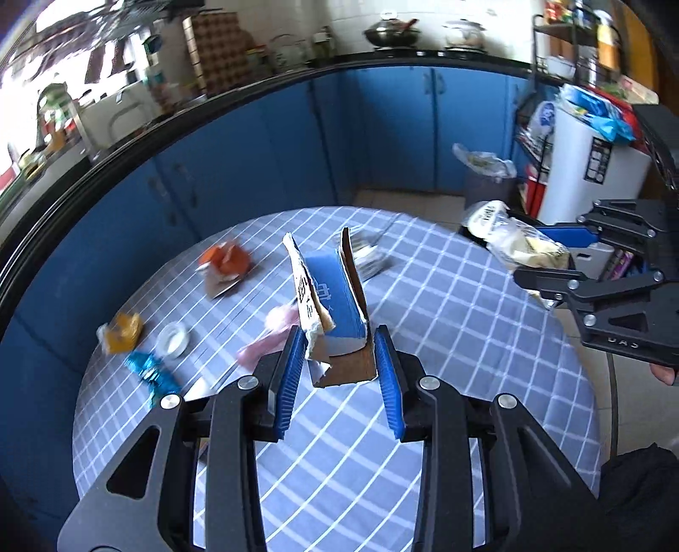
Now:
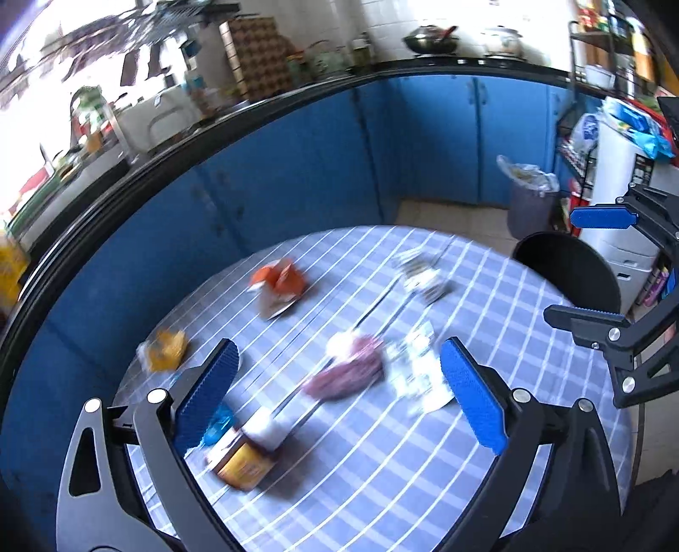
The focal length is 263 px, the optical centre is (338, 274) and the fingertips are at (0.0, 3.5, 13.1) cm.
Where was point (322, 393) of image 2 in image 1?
[256, 363]
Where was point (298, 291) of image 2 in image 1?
[242, 271]
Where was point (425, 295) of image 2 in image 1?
[362, 270]
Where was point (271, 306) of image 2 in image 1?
[216, 286]
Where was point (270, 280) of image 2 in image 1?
[215, 260]
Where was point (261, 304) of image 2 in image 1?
[207, 284]
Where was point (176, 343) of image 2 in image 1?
[132, 325]
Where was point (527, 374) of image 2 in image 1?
[469, 348]
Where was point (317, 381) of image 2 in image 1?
[252, 352]
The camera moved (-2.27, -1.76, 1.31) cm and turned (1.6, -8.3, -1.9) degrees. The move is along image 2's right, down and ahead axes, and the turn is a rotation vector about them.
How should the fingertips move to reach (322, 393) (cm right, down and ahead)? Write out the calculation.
Same point in image 1: (256, 363)
Lens distortion: small
Without the rotation = (256, 363) rotated by (-1.6, 8.3, 1.9) degrees = (293, 366)
Disparity in x = 293 - 322 = -29 px
Pixels from centre = 293 - 338 = -45 px
Depth = (focal length × move right - pixels from centre × move ahead) / disparity = (263 × (-2.27) - (-45) × 1.31) / (-29) = (-597.01 - (-58.95)) / (-29) = -538.06 / (-29) = 18.6 cm
Right of the camera ≈ -1.2 cm
Down from the camera ≈ 9.1 cm
Offset = (right, down, depth) - fingertips = (-1.2, 9.1, 18.6) - (0.0, 3.5, 13.1) = (-1.2, 5.6, 5.5) cm
Would closing now pinch that exact spot? no
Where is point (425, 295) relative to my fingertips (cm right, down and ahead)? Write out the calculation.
Same point in image 1: (362, 270)
Lens distortion: too large to triangulate
Depth ≈ 24.1 cm
Right of the camera ≈ 8.3 cm
Down from the camera ≈ 2.0 cm
Offset = (right, down, depth) - fingertips = (8.3, 2.0, 24.1) - (0.0, 3.5, 13.1) = (8.3, -1.5, 11.0) cm
Would closing now pinch that exact spot? no
